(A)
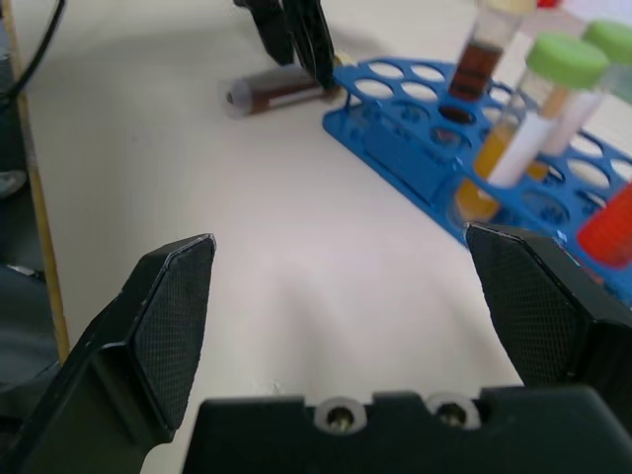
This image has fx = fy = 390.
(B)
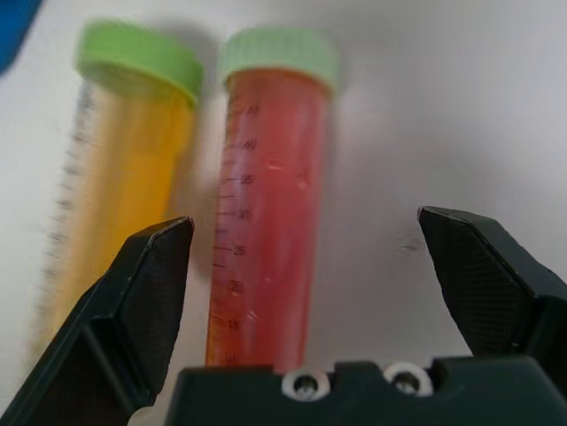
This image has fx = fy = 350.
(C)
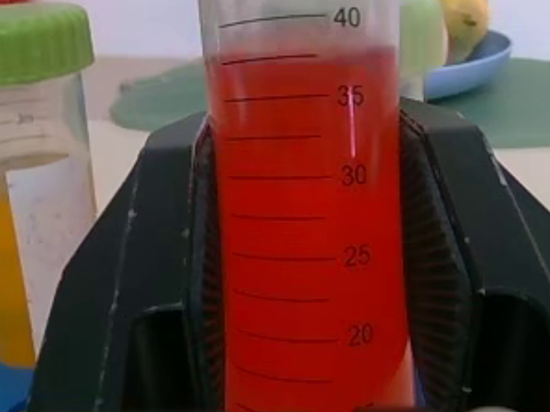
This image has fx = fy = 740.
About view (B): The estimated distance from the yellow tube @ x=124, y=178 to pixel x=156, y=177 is 1 centimeter.
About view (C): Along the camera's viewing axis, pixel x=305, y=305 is 9 centimeters out.
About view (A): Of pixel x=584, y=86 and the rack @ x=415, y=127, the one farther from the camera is the rack @ x=415, y=127.
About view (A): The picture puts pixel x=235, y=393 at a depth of 17 centimeters.
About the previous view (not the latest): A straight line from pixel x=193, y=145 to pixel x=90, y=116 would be 4 centimeters long.
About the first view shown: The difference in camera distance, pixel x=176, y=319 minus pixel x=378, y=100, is -19 centimeters.
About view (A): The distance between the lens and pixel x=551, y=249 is 7 centimeters.
